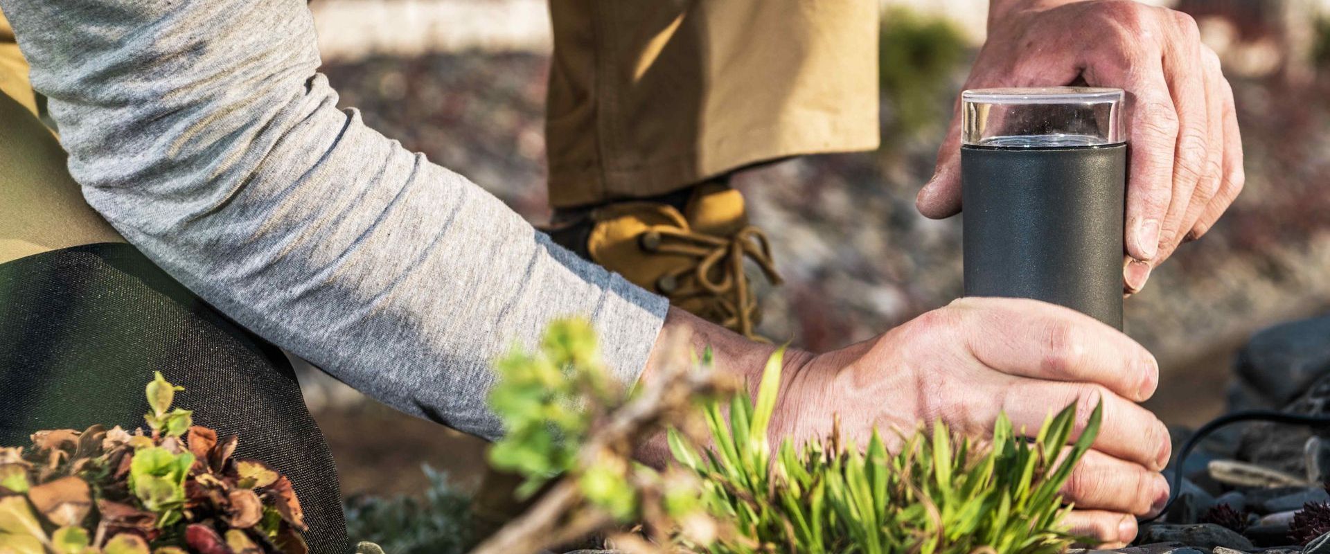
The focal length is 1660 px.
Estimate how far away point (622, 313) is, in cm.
71.9
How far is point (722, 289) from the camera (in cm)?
103.4
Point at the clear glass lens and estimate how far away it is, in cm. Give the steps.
Location: (1043, 117)
Edge pixels: (962, 117), (1121, 115)
Apparent span = √((1121 - 962)² + (117 - 115)²) = 159 px
Real span ≈ 6.6 cm
Distance from the camera = focal length · real span / apparent span = 1660 · 6.6 / 159 = 68.9 cm
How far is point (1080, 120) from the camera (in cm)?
69.1
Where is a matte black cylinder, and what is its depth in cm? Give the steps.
Location: (1046, 225)
Edge pixels: (962, 146), (1121, 296)
Apparent span = √((1121 - 962)² + (296 - 146)²) = 219 px
Real span ≈ 8.9 cm
Distance from the camera = focal length · real span / apparent span = 1660 · 8.9 / 219 = 67.5 cm
